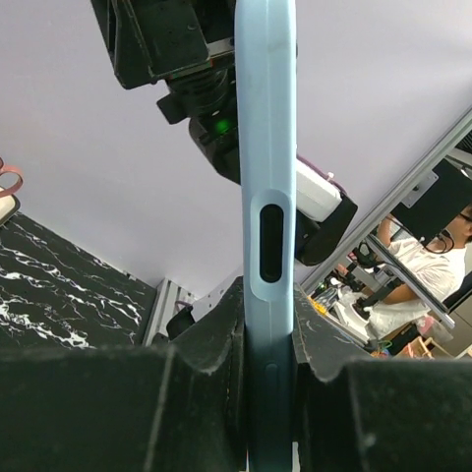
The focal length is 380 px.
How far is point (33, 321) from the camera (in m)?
0.60
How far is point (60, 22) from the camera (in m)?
0.71
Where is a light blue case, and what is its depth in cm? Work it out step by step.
Position in the image: (265, 44)
Opposite edges: (244, 236), (294, 236)
Apparent size = 294 - 244 = 50 px
Real size ≈ 1.1 cm
Depth = focal length · real size / apparent size = 380 · 1.1 / 50 = 8.4 cm
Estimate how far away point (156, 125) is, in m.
0.81
